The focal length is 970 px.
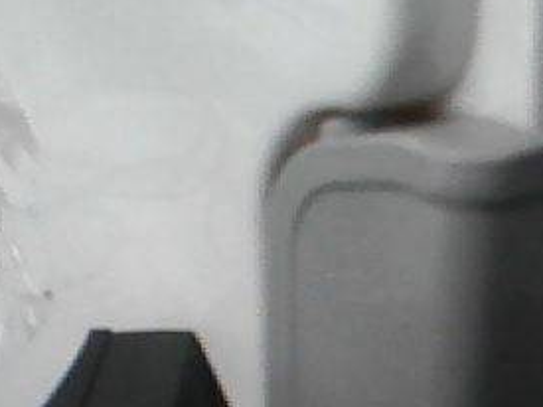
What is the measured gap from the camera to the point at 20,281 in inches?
5.92

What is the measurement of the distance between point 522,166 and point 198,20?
0.039 m

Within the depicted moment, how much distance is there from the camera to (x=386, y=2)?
0.263 ft

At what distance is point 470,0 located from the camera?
82 mm

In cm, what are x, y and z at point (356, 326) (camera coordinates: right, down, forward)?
(0.7, 1.1, 8.5)

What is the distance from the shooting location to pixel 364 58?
83 mm

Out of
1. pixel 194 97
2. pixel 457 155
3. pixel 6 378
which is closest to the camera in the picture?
pixel 457 155

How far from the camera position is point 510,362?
0.081m

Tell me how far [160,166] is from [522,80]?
0.147ft

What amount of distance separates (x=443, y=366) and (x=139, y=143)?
0.047 metres

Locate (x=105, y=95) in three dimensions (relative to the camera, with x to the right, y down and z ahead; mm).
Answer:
(-19, -13, 115)

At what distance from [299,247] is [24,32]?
0.054m

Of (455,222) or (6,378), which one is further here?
(6,378)

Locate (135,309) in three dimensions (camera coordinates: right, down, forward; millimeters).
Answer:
(-17, 13, 125)

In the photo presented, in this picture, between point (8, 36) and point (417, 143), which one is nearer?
point (417, 143)

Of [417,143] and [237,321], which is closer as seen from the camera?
[417,143]

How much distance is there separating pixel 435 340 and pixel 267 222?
0.79 inches

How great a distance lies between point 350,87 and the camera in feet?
0.281

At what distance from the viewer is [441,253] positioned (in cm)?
7.7

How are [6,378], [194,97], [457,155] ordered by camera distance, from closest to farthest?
[457,155] < [194,97] < [6,378]

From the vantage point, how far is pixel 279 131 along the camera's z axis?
0.307 feet

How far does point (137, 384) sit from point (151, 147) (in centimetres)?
2.7

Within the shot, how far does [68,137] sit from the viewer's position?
0.125m
